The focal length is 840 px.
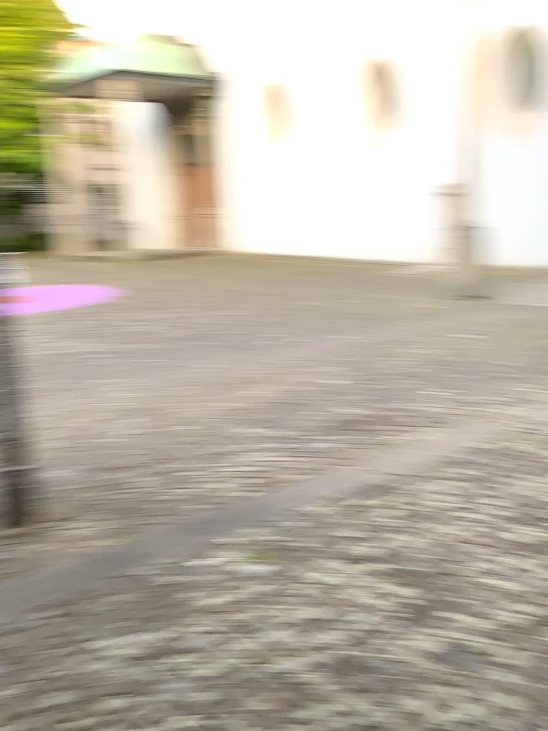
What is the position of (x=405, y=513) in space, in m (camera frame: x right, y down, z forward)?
(0.63, 0.71, 4.01)

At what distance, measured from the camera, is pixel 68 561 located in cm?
378

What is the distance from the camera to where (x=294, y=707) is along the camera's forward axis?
249 cm

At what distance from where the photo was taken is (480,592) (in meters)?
3.13

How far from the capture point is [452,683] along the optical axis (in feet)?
8.32

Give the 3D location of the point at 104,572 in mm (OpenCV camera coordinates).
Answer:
(-727, 889, 3598)

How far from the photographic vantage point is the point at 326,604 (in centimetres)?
314

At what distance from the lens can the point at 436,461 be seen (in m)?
4.73

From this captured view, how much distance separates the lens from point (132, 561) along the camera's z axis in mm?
3723

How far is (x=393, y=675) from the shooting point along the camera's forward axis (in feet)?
8.57

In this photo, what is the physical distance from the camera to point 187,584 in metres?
3.42

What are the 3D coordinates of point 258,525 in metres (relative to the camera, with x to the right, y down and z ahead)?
(-0.07, 0.77, 4.04)
